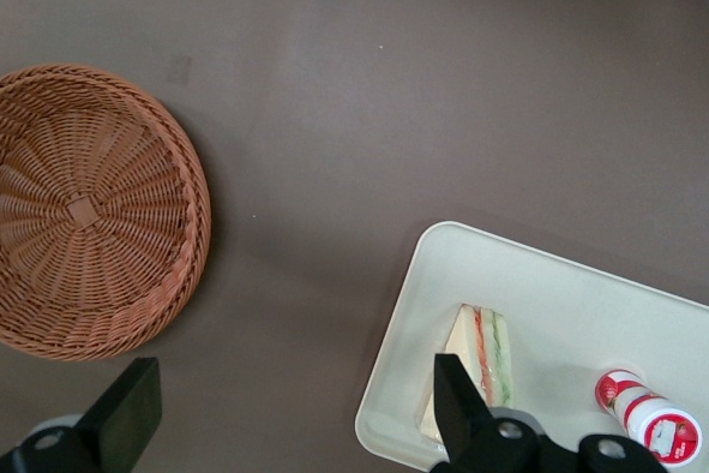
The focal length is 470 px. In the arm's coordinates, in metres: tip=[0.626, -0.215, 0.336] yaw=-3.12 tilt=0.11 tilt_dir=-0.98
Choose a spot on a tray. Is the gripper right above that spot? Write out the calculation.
Tray: pixel (582, 322)
Going straight down, the gripper lands at: (334, 217)
Gap right in the image ≈ 0.258 m
Gap up in the image ≈ -0.113 m
Image right, in the arm's axes = (cos(yaw), sin(yaw)) = (cos(-3.12), sin(-3.12)) = (-1.000, -0.022)
Image up, in the arm's axes = (-sin(yaw), cos(yaw)) = (0.022, -1.000)
Move = gap right * image right + gap up * image up = 0.258 * (-1.000, -0.022) + (-0.113) * (0.022, -1.000) = (-0.260, 0.107) m
Target = tip + move = (0.626, -0.215) + (-0.260, 0.107) = (0.366, -0.108) m
Length of the move = sqrt((-0.260)^2 + 0.107^2) = 0.281 m
Lined up (within 0.02 m)? 0.281 >= 0.02, so no
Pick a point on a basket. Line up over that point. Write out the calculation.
Basket: pixel (76, 226)
Going straight down, the gripper lands at: (334, 217)
Gap right in the image ≈ -0.280 m
Gap up in the image ≈ -0.007 m
Image right, in the arm's axes = (cos(yaw), sin(yaw)) = (cos(-3.12), sin(-3.12)) = (-1.000, -0.022)
Image up, in the arm's axes = (-sin(yaw), cos(yaw)) = (0.022, -1.000)
Move = gap right * image right + gap up * image up = -0.280 * (-1.000, -0.022) + (-0.007) * (0.022, -1.000) = (0.280, 0.013) m
Target = tip + move = (0.626, -0.215) + (0.280, 0.013) = (0.906, -0.202) m
Length of the move = sqrt(0.280^2 + 0.013^2) = 0.280 m
Lined up before the move (within 0.02 m)? 0.280 >= 0.02, so no
